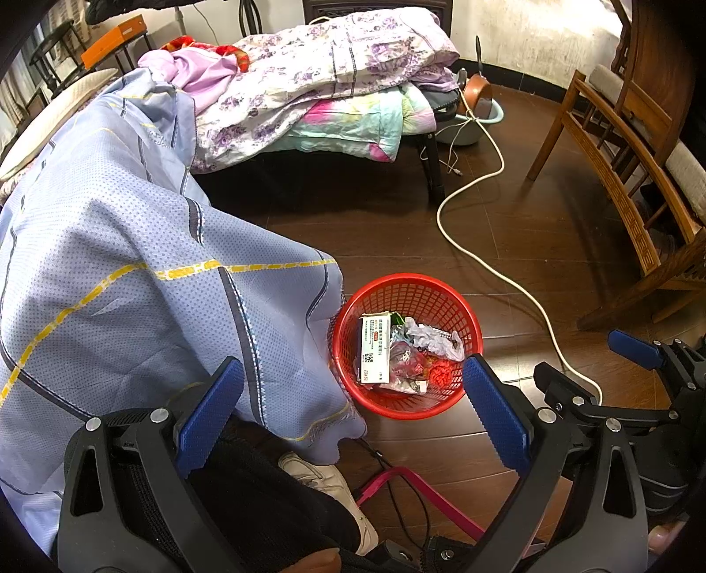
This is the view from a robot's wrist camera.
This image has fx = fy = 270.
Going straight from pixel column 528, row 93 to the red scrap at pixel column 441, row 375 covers 172 cm.
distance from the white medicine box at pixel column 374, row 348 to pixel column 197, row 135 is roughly 49 cm
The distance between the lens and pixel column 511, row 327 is 53 cm.
